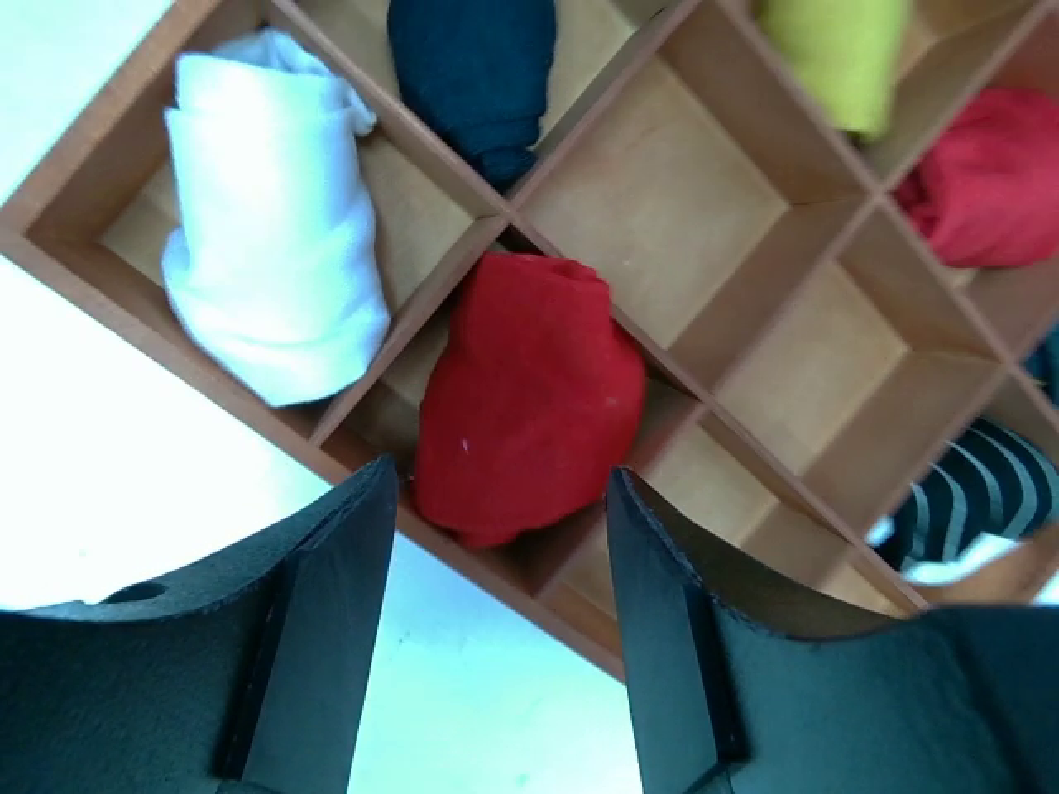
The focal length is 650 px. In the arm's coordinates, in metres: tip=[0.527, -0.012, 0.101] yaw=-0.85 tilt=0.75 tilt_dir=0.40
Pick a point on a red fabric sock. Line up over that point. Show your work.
Red fabric sock: pixel (531, 409)
Where the gripper would land: (469, 440)
Gap right in the picture ≈ 0.016 m
Gap up in the picture ≈ 0.010 m
Picture right, in the arm's axes = (cos(yaw), sin(yaw)) = (cos(-0.85), sin(-0.85)) = (0.660, -0.751)
Picture up, in the arm's axes = (-sin(yaw), cos(yaw)) = (0.751, 0.660)
Move = gap right × picture right + gap up × picture up = 0.016 × (0.660, -0.751) + 0.010 × (0.751, 0.660) = (0.018, -0.005) m
Target = tip + move = (0.527, -0.012) + (0.018, -0.005) = (0.545, -0.017) m
Distance to move = √(0.018² + (-0.005)²) = 0.019 m
Lined up already (within 0.02 m)? 0.019 < 0.02, so yes
